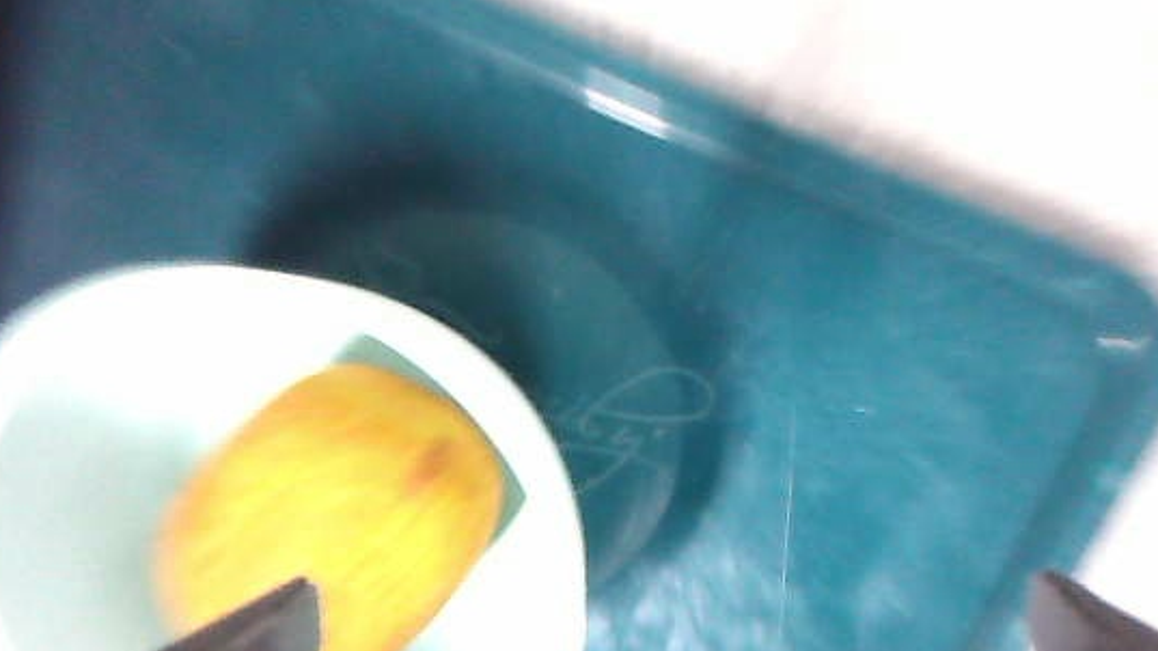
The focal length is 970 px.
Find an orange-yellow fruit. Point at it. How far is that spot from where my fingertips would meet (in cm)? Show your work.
Where the fingertips would meet: pixel (682, 605), depth ≈ 12.3 cm
Orange-yellow fruit: pixel (363, 483), depth ≈ 17.7 cm
Forward = object depth - fingertip depth = 17.7 - 12.3 = 5.4 cm
Right of the fingertips ≈ -5.8 cm
Down from the fingertips ≈ -0.9 cm
Distance = √(forward² + right² + down²) = √(5.4² + (-5.8)² + (-0.9)²) = 8.0 cm
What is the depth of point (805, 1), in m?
0.189
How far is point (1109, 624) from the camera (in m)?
0.105
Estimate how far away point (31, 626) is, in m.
0.189
